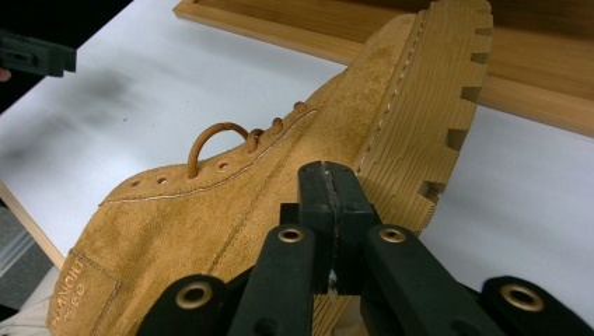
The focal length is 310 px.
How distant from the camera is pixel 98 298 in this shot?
185 mm

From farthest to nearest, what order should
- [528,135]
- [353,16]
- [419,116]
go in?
[353,16]
[528,135]
[419,116]

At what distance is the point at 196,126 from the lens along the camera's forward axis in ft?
0.959

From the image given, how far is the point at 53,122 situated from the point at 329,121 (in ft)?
1.183

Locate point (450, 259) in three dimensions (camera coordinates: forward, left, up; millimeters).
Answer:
(185, -94, -56)

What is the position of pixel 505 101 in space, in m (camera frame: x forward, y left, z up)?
(0.214, -0.148, 0.047)

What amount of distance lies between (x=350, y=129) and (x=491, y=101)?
0.462ft

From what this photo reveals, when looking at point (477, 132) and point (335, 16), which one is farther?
point (335, 16)

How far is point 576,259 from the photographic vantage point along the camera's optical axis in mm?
170

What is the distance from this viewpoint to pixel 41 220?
0.930 ft

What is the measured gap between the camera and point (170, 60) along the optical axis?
354mm

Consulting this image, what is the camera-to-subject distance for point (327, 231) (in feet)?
0.265

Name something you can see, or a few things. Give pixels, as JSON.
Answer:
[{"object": "boot", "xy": [231, 203]}]

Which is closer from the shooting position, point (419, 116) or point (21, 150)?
point (419, 116)

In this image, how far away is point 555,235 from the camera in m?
0.178

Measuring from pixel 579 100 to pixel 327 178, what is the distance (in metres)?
0.208

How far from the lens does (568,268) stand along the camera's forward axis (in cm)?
16.9

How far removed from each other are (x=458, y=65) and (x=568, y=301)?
14.2 cm
